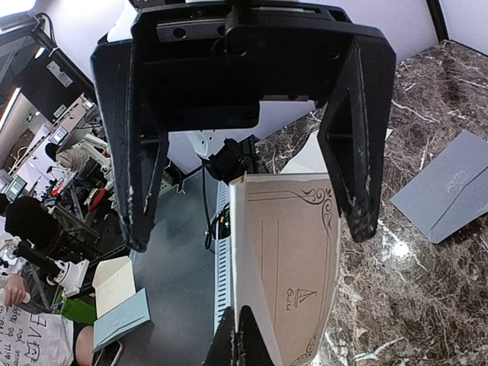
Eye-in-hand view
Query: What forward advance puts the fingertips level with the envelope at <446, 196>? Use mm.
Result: Approximately 221 mm.
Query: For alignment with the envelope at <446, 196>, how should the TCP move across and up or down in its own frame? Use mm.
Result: Right by 330 mm; down by 69 mm.
